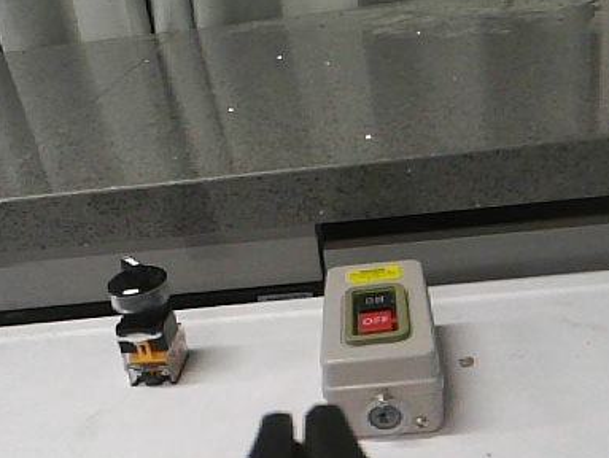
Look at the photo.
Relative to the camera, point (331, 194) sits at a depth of 491 millimeters.
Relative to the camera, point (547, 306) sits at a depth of 480 millimeters.
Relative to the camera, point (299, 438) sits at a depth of 340 millimeters.
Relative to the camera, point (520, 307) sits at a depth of 483 millimeters.
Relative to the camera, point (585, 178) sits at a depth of 474 millimeters.
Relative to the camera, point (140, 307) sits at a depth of 438 millimeters.
